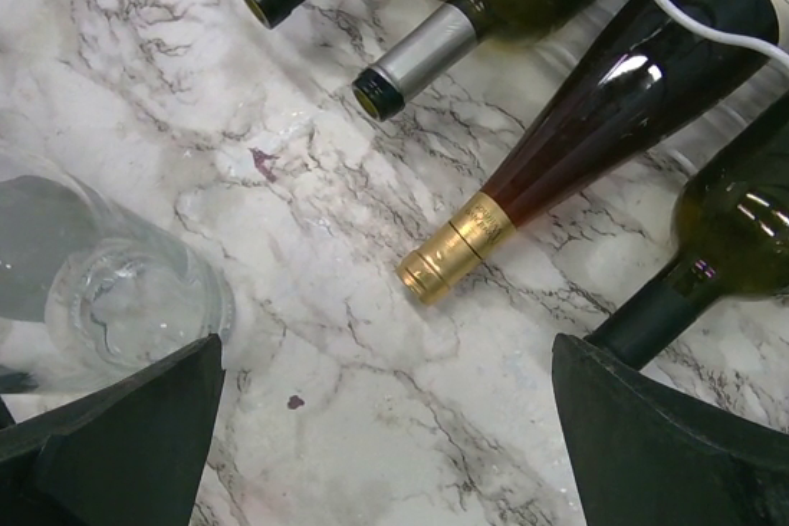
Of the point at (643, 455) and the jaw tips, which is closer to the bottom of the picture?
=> the point at (643, 455)
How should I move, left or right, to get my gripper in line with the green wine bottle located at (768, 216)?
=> right
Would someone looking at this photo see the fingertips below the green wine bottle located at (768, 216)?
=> yes
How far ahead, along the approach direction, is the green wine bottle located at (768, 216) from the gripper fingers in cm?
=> 10.0
